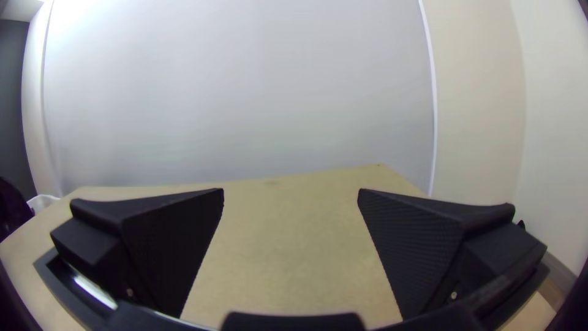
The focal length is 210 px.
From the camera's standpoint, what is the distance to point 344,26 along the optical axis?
1.883 feet

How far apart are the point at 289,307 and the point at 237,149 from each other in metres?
0.51

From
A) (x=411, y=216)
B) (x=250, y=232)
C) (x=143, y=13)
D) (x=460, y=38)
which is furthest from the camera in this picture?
(x=143, y=13)

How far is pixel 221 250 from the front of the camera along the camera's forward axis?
276 millimetres

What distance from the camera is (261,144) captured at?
0.63m

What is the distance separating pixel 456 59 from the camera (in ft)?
1.61

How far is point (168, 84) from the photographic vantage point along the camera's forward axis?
0.58 meters

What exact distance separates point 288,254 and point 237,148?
1.397ft

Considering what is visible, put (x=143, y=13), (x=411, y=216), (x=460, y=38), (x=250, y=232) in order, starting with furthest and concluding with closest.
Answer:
1. (x=143, y=13)
2. (x=460, y=38)
3. (x=250, y=232)
4. (x=411, y=216)

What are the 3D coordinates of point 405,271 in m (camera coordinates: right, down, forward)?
(0.042, 0.050, 0.060)

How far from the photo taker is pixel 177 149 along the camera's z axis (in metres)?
0.62

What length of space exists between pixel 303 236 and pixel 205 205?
10.03 inches

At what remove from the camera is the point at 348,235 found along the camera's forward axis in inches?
11.27

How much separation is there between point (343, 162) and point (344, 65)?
30.3 cm

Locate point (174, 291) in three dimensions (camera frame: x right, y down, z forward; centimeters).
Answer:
(-4.3, 5.4, 5.1)

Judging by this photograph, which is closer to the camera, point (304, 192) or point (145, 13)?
point (304, 192)

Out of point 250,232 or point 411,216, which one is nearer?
point 411,216

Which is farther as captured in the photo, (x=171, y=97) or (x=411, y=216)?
(x=171, y=97)

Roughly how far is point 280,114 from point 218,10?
39.5cm

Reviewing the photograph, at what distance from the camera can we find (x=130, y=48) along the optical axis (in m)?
0.54

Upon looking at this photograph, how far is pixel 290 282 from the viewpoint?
0.21 meters

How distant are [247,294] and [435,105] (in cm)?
78.1

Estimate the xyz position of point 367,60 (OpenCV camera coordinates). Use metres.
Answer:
(0.228, -0.249, 0.600)
